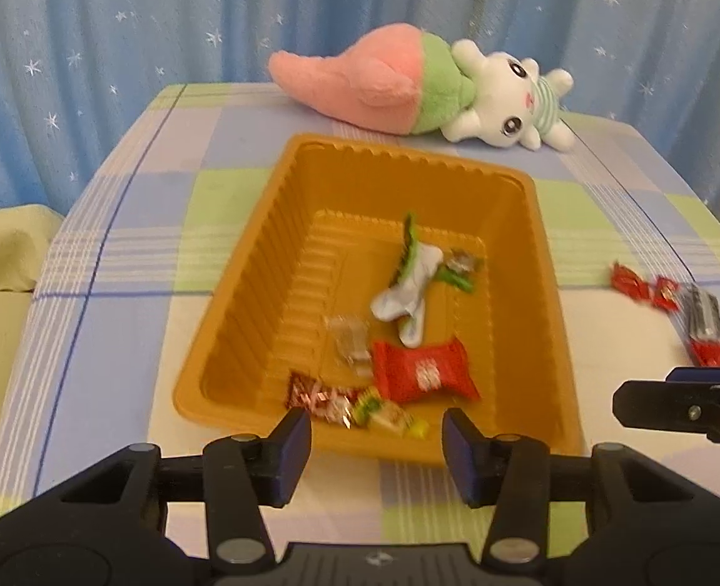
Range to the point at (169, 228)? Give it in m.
~0.393m
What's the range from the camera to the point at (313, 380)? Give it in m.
~0.292m
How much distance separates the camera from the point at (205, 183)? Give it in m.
~0.444m
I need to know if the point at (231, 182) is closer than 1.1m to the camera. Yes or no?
yes
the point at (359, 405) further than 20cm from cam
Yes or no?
yes
